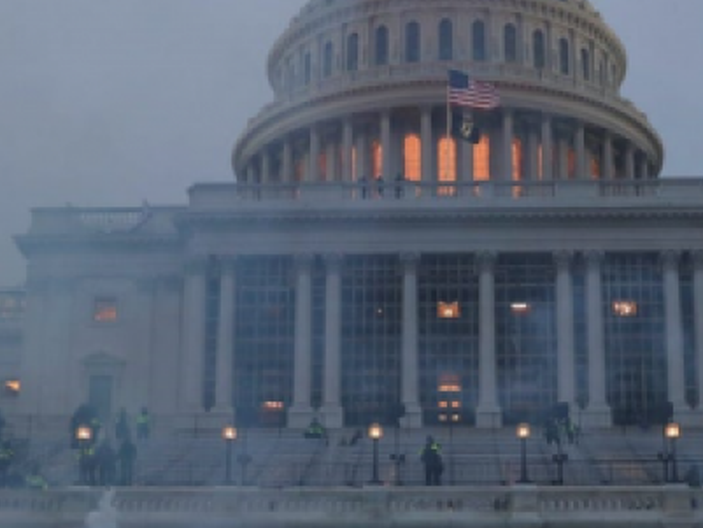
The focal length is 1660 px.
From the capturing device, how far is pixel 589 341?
64.3m

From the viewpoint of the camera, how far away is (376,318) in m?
65.8

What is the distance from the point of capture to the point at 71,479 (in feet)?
148

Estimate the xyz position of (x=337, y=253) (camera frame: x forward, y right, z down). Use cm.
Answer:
(6641, -55, -42)

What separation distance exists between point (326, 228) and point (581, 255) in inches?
404

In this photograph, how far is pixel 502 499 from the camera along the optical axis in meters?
38.3

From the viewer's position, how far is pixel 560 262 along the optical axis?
65.8 m

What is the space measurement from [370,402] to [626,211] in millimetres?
12725

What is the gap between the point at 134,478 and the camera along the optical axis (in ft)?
150

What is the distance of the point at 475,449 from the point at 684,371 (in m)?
14.5

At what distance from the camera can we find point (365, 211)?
66285 mm

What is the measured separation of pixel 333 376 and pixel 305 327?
2345 millimetres

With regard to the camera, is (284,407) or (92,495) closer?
(92,495)

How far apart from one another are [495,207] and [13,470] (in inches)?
1109

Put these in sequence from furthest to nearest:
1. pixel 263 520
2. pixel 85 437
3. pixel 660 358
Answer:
pixel 660 358
pixel 85 437
pixel 263 520

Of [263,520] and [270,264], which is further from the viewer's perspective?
[270,264]

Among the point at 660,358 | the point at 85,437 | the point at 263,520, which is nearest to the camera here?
the point at 263,520

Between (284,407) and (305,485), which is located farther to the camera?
(284,407)

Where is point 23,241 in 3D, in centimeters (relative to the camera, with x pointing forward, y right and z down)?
(6930, -1349, -92)

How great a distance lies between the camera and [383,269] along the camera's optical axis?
218ft

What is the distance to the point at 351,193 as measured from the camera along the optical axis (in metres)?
68.9

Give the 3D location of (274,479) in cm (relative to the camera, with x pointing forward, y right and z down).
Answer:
(4571, -213, 595)

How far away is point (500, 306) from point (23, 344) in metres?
20.4
